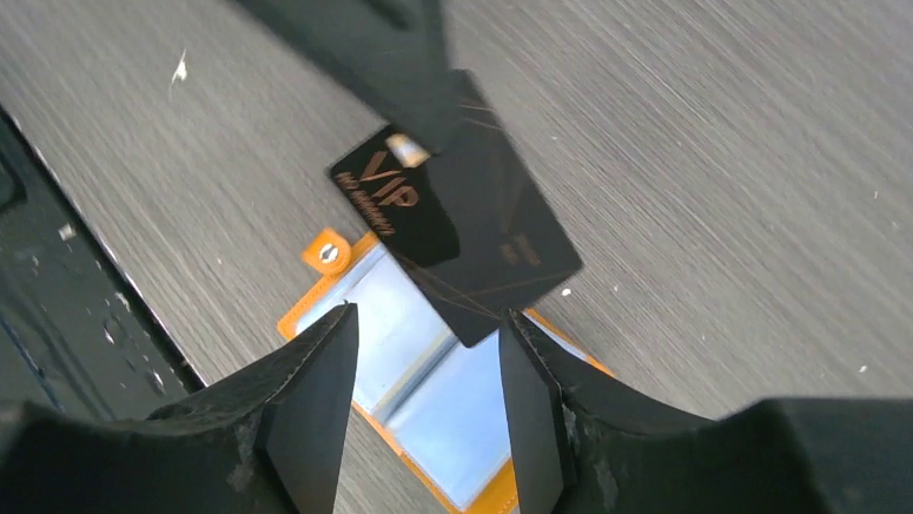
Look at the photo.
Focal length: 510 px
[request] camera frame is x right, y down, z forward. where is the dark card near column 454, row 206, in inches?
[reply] (0.3, -0.7, 6.6)
